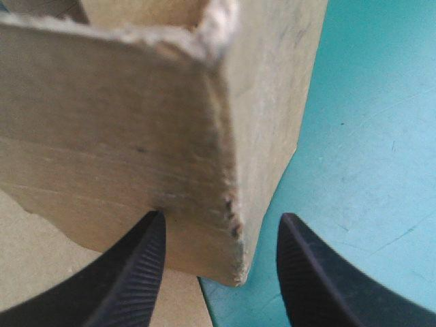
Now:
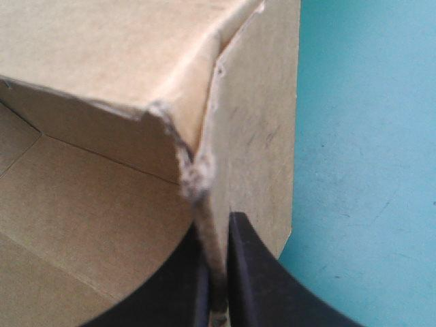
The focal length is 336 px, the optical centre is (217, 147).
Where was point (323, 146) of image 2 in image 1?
[342, 124]
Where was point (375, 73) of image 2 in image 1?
out of view
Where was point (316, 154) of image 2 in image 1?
[329, 132]
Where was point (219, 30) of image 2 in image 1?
out of view
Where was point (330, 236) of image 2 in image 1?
hidden
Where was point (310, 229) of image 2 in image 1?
hidden
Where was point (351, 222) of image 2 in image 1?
[348, 239]
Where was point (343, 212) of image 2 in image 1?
[340, 222]
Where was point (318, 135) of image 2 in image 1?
[340, 108]
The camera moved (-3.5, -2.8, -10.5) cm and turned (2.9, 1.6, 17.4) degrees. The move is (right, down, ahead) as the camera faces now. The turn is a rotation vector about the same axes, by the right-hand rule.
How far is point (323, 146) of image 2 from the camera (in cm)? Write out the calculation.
In image 1: (342, 124)
Lens distortion: small
With the camera's turn undone = (342, 124) rotated by (-2.9, -1.6, -17.4) degrees = (321, 107)
Disparity in y = 107 - 146 = -39 px
Pixels from centre = 107 - 147 = -40 px
Depth = (focal length · move down - pixels from centre · move ahead) / disparity = (336 · (-2.8) - (-40) · (-10.5)) / (-39) = (-940.8 - 420) / (-39) = -1360.8 / (-39) = 34.9 cm
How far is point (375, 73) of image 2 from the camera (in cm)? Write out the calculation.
In image 1: out of view, so can't triangulate
Depth by eye ≈ 36.3 cm
